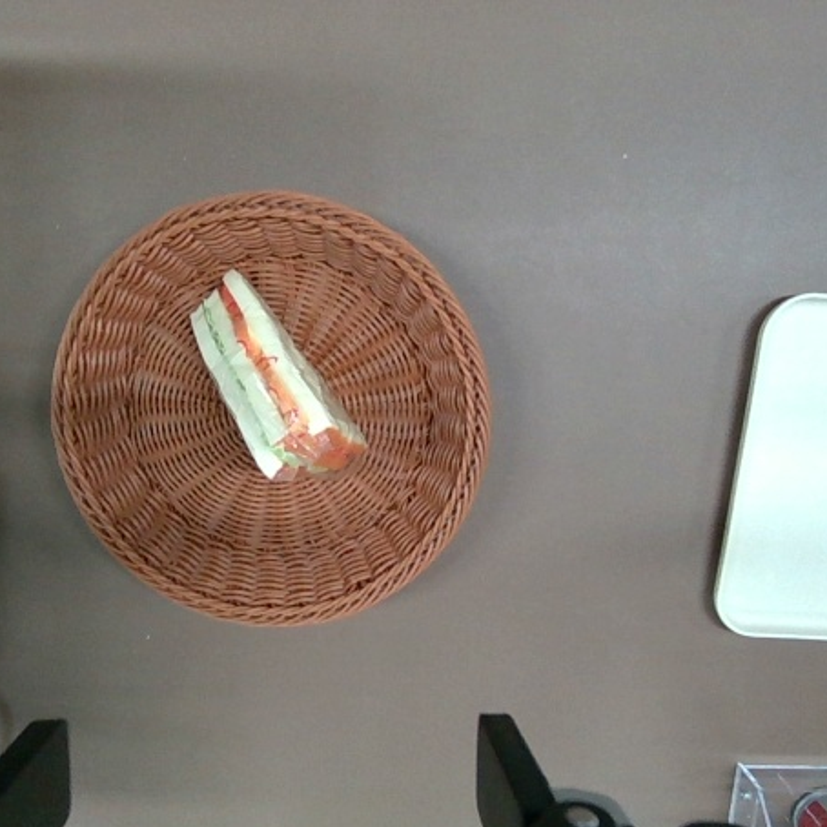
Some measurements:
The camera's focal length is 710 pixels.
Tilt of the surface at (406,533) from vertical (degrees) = 30
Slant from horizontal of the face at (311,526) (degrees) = 4
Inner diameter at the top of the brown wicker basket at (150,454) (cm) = 27
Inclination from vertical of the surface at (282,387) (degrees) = 51
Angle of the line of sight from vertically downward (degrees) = 10
